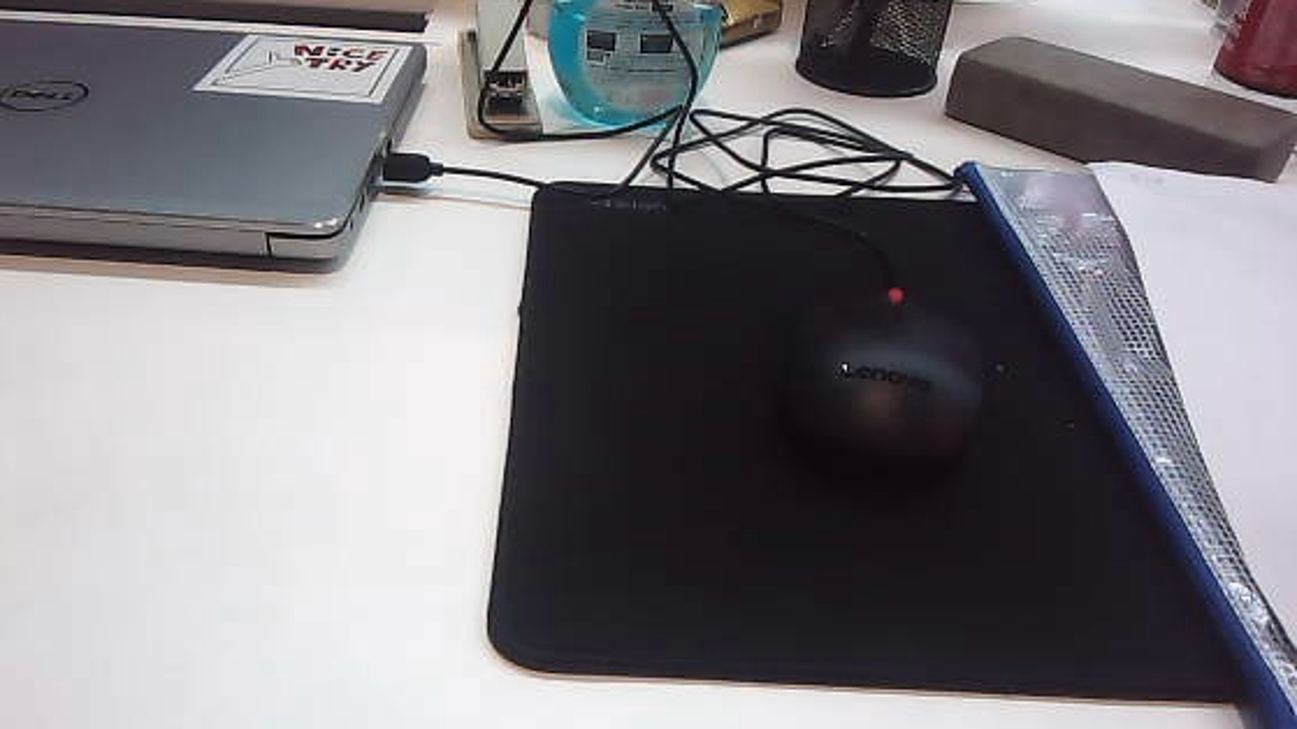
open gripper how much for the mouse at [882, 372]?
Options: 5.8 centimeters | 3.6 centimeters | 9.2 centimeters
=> 5.8 centimeters
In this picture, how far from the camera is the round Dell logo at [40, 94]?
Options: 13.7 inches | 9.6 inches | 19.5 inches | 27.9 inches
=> 19.5 inches
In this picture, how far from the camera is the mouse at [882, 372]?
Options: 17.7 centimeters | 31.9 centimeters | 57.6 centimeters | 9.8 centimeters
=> 31.9 centimeters
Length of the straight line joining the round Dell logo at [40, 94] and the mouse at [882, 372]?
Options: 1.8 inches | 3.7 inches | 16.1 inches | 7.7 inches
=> 16.1 inches
